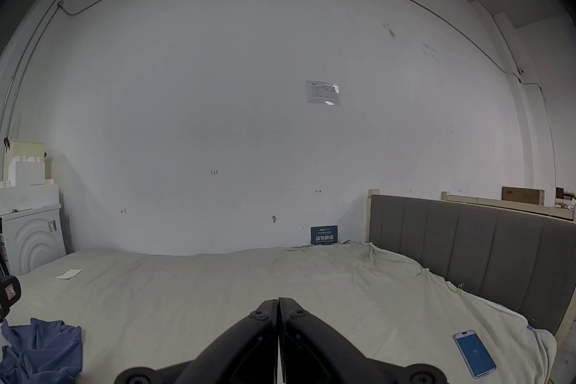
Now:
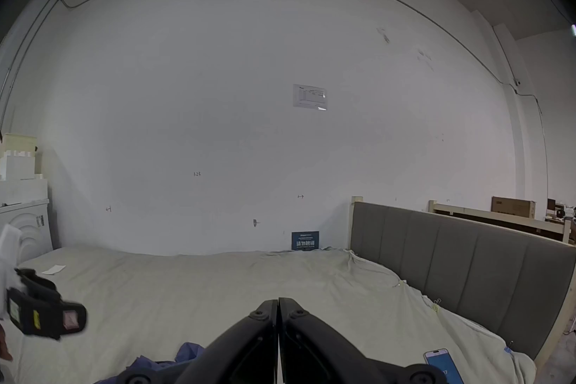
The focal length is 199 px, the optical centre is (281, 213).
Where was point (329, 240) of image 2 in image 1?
[347, 234]
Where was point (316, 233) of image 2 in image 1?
[335, 227]
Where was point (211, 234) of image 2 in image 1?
[230, 232]
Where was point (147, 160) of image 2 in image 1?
[162, 160]
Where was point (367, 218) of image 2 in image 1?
[386, 210]
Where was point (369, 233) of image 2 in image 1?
[388, 225]
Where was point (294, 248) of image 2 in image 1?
[314, 243]
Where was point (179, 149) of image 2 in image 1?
[195, 149]
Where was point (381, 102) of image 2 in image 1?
[391, 95]
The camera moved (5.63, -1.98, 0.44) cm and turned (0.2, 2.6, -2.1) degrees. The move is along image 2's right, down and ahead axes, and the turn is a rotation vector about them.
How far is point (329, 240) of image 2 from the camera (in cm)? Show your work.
Match in image 1: (347, 234)
Lens distortion: small
With the camera's turn undone = (347, 234) rotated by (-0.2, -2.6, 2.1) degrees = (336, 237)
Shift in x = 336 − 329 = 7 px, too small to triangulate
Depth by eye ≈ 124.8 cm
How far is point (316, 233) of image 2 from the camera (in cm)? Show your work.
Match in image 1: (335, 227)
Lens distortion: small
With the camera's turn undone = (335, 227) rotated by (-0.2, -2.6, 2.1) degrees = (325, 229)
Shift in x = 325 − 316 = 9 px, too small to triangulate
Depth by eye ≈ 122.6 cm
